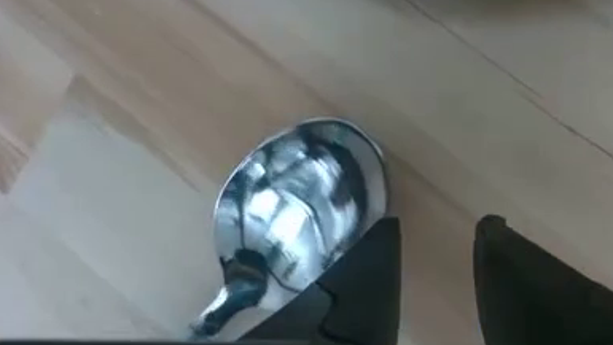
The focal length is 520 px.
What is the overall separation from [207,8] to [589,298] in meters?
0.107

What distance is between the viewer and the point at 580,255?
11.2 centimetres

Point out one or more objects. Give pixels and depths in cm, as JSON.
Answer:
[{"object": "spoon", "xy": [293, 217], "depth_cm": 11.8}]

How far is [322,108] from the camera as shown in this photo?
0.416ft

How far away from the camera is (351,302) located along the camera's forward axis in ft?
0.228

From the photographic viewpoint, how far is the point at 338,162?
0.117m

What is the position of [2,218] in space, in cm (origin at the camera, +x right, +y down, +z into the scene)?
(-8.6, 1.3, 16.5)

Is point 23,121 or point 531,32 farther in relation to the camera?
point 23,121

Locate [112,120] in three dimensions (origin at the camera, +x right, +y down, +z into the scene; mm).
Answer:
(-51, -14, 147)

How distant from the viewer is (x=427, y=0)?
4.48 inches

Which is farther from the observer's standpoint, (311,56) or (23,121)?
(23,121)

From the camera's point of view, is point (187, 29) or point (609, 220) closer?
point (609, 220)

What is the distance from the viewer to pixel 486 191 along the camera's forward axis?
11.7 cm

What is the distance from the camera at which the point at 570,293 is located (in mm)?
68

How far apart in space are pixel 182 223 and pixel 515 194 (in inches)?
3.39

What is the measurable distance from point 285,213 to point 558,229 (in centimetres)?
6.2

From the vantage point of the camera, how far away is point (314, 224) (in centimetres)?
11.7
